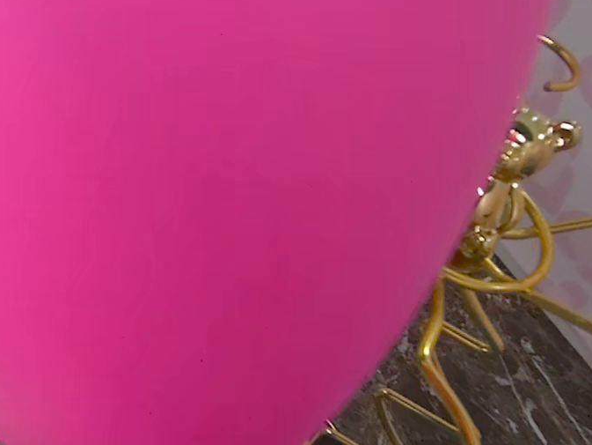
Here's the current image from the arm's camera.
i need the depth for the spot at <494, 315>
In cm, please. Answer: Around 65.3 cm.
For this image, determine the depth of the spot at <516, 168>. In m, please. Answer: Around 0.223 m.
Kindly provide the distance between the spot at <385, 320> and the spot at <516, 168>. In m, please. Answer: Around 0.162 m.
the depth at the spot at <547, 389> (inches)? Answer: Around 24.2 in.
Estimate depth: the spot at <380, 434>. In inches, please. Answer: Around 20.4 in.
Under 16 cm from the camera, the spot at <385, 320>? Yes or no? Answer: Yes.
